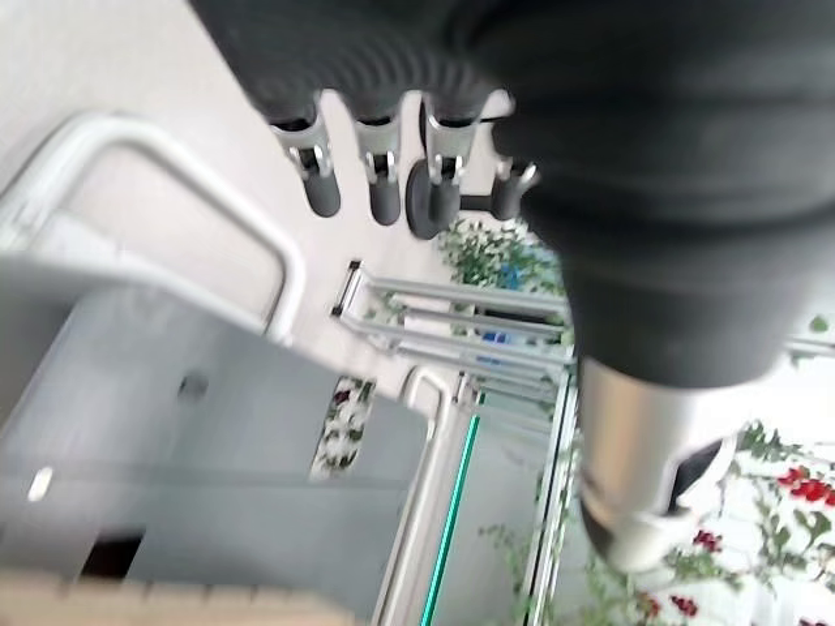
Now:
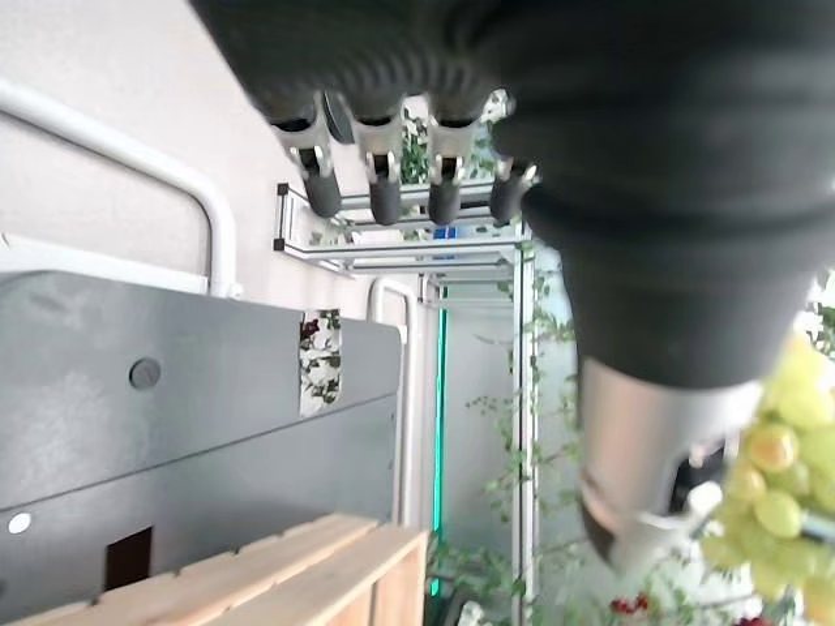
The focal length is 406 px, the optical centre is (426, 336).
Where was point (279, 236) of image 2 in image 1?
[339, 305]
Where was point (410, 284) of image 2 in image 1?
[448, 380]
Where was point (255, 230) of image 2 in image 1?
[320, 294]
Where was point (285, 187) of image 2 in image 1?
[356, 264]
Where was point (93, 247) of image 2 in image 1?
[181, 274]
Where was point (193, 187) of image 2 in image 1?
[281, 245]
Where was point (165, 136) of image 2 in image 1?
[274, 202]
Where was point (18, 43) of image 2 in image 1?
[184, 103]
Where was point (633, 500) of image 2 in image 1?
on the gripper
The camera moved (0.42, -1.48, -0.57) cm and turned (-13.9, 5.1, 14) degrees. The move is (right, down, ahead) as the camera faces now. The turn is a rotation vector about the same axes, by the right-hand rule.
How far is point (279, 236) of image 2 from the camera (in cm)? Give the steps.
Same point in image 1: (339, 305)
Lens distortion: small
Without the rotation = (339, 305) rotated by (13.9, -5.1, -14) degrees = (278, 230)
Shift in y = 230 - 236 = -6 px, too small to triangulate
Depth: about 101.7 cm
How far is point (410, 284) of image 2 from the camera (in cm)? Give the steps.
Same point in image 1: (448, 380)
Lens distortion: small
Without the rotation = (448, 380) rotated by (13.9, -5.1, -14) degrees = (410, 280)
Shift in y = 280 - 284 = -4 px, too small to triangulate
Depth: about 186.6 cm
